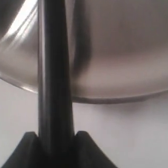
Looking at the spot at (79, 105) and the slim black-handled knife at (55, 75), the camera sits closer to the slim black-handled knife at (55, 75).
The estimated depth of the spot at (26, 165) from the camera is 0.092 m.
The Euclidean distance from the spot at (26, 165) to the slim black-handled knife at (55, 75) measures 0.039 m.
The estimated distance from the spot at (121, 33) to the spot at (79, 105) is 0.051 m.
The distance from the camera to the spot at (121, 33) comes out to 0.159 m.
From the lens, the spot at (1, 123) is about 0.175 m away.
Seen from the camera, the spot at (148, 155) lies at a depth of 0.160 m.
The spot at (1, 123) and the spot at (102, 98) are 0.073 m apart.
